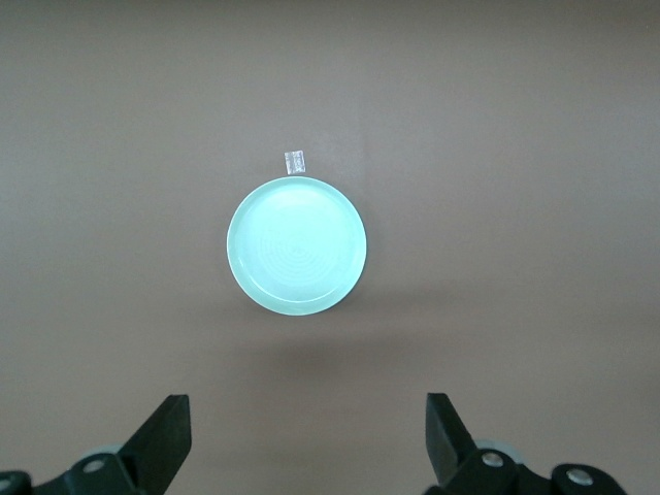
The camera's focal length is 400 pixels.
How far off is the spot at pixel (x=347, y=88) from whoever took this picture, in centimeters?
52.4
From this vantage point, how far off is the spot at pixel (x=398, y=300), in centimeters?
55.1
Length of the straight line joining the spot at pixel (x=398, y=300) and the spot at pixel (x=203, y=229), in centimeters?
28.3
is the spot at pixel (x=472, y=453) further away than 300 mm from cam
No.
